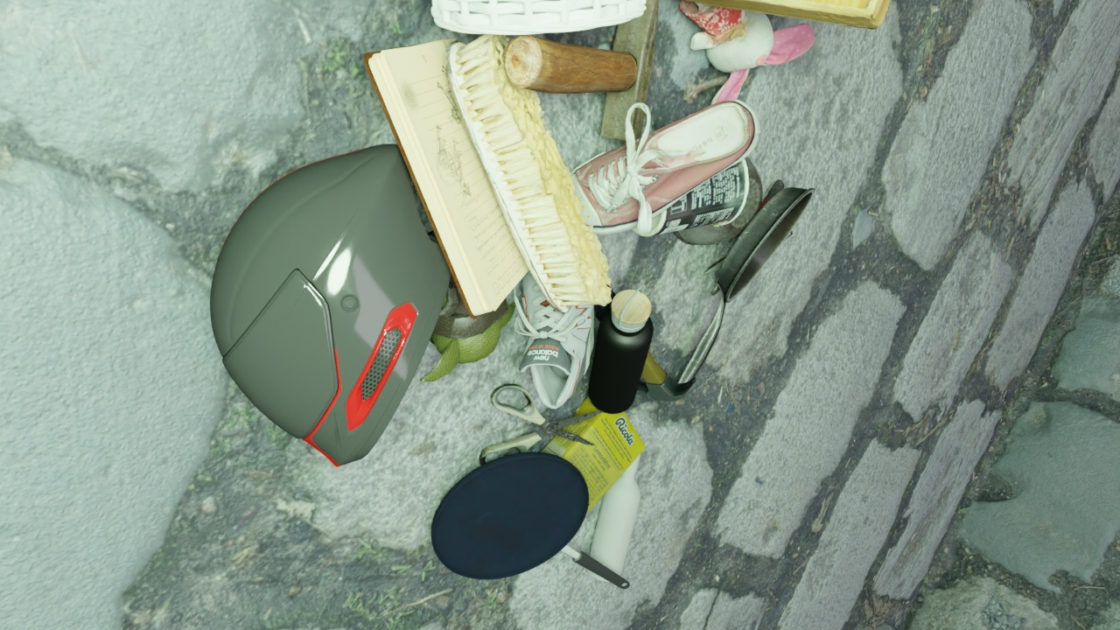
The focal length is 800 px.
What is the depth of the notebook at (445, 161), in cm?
70.8
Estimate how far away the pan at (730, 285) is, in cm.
111.5
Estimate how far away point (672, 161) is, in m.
0.876
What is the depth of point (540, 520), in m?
1.012
